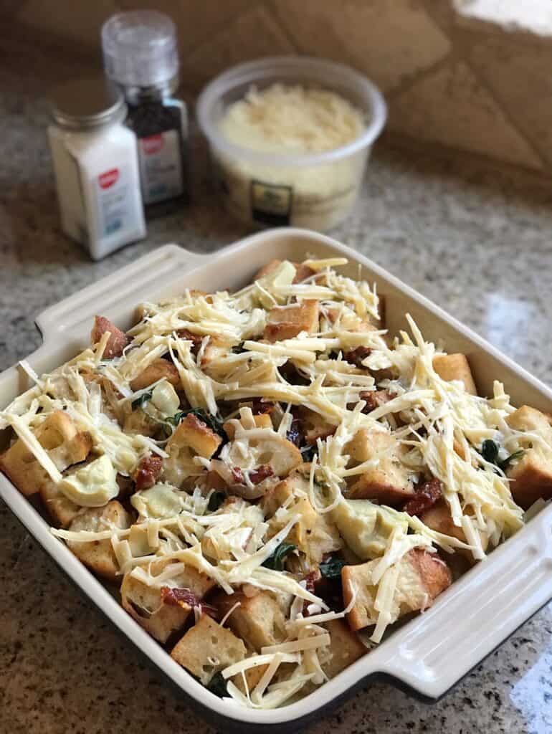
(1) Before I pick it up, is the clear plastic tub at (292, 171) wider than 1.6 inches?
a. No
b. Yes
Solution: b. Yes
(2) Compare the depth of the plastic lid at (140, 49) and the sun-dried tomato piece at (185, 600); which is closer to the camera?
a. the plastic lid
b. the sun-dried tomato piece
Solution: b. the sun-dried tomato piece
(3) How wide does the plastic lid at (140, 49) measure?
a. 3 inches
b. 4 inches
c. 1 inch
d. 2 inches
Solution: d. 2 inches
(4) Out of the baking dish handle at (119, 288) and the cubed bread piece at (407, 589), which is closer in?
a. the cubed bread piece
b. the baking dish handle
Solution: a. the cubed bread piece
